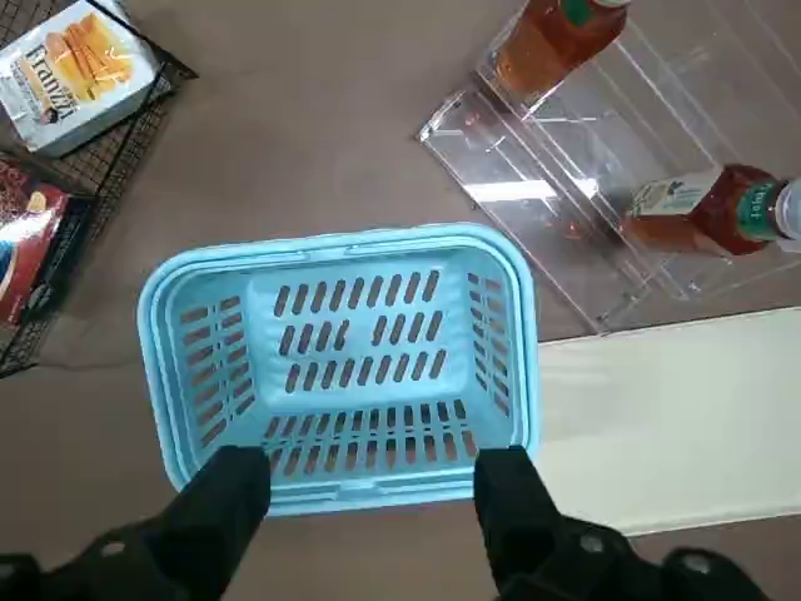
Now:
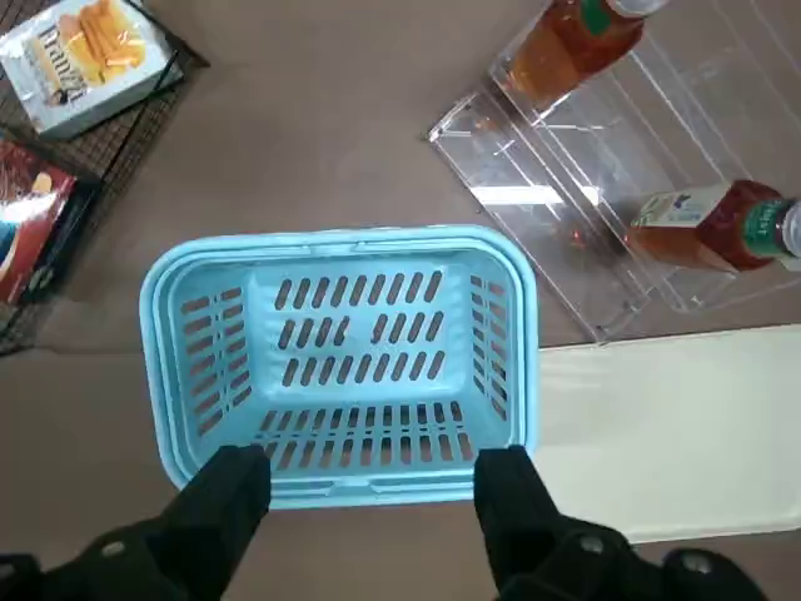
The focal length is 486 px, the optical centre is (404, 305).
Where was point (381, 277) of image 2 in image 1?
[378, 279]
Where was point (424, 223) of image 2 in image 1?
[419, 223]
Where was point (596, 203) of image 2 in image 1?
[590, 195]
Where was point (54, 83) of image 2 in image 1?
[44, 101]
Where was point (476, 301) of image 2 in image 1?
[474, 298]
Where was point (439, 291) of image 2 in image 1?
[437, 290]
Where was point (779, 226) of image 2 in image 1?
[771, 208]
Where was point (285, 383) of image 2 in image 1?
[288, 389]
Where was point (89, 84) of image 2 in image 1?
[79, 101]
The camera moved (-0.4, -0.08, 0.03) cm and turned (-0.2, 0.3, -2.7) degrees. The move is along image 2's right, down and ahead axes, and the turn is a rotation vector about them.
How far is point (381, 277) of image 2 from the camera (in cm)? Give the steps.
Same point in image 1: (378, 279)
Lens distortion: small
With the camera's turn undone = (378, 279) rotated by (0.2, -0.3, 2.7) degrees = (377, 276)
Parallax in x = 377 - 381 = -4 px, too small to triangulate
Estimated depth ≈ 56.3 cm
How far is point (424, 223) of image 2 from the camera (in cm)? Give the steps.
Same point in image 1: (419, 223)
Lens distortion: small
With the camera's turn undone = (419, 223) rotated by (0.2, -0.3, 2.7) degrees = (420, 222)
Parallax in x = 420 - 424 = -4 px, too small to triangulate
Estimated depth ≈ 55.7 cm
